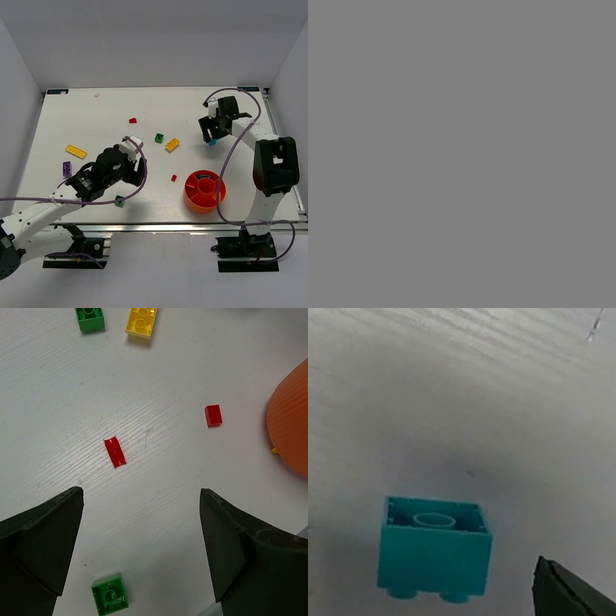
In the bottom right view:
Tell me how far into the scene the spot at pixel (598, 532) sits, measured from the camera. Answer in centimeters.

About 19.7 cm

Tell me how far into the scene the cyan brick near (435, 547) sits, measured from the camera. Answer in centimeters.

About 16.1 cm

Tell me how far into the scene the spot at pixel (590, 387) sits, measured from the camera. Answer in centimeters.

About 18.6 cm

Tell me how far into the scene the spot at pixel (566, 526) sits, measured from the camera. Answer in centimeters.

About 19.6 cm

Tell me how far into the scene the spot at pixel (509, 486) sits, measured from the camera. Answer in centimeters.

About 19.1 cm

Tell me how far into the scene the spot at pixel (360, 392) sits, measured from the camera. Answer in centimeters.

About 18.0 cm

